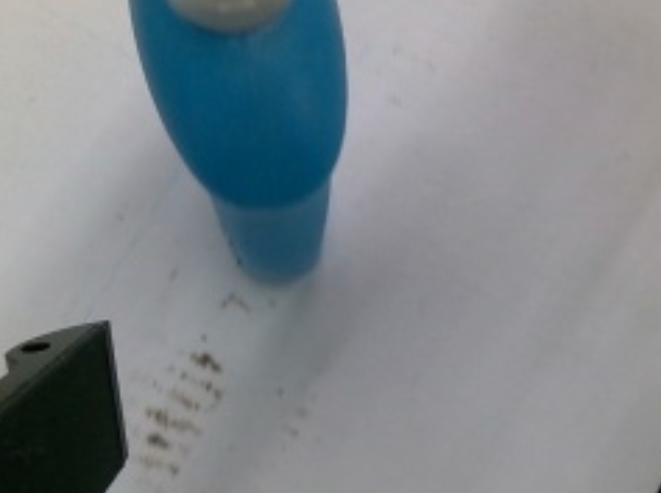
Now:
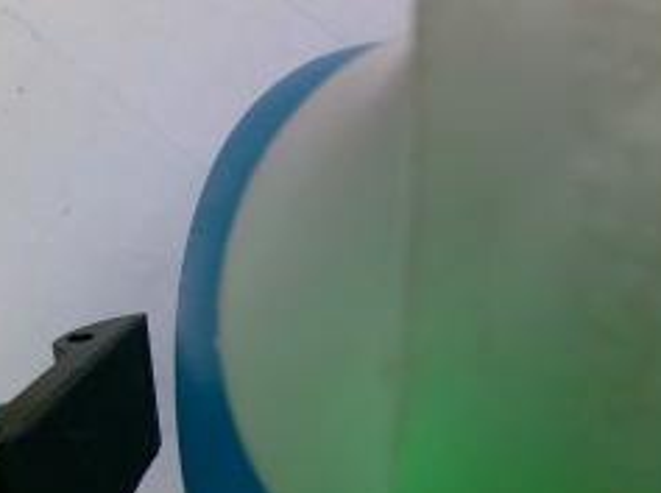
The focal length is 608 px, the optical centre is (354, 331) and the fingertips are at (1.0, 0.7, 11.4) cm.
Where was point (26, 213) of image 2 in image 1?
[3, 103]
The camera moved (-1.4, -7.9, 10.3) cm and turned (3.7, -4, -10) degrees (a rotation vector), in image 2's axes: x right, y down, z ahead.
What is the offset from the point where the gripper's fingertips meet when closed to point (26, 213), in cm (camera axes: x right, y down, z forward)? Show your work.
In image 1: (3, 103)
Lens distortion: small
Corrected for the turn = (3, 103) rotated by (-3.7, 4, 10) degrees = (103, 103)
Parallax in y = 103 - 213 = -110 px
Pixels from centre = 103 - 331 = -228 px
Depth = (focal length · move down - pixels from centre · move ahead) / parallax = (608 · (-7.9) - (-228) · 10.3) / (-110) = (-4803.2 - (-2348.4)) / (-110) = -2454.8 / (-110) = 22.3 cm
Right of the camera ≈ -12.2 cm
Down from the camera ≈ -4.4 cm
From the fingertips = (right, down, depth) - fingertips = (-12.2, -4.4, 22.3) - (1.0, 0.7, 11.4) = (-13.2, -5.1, 10.9) cm
If I closed now, would that point be between the fingertips? no
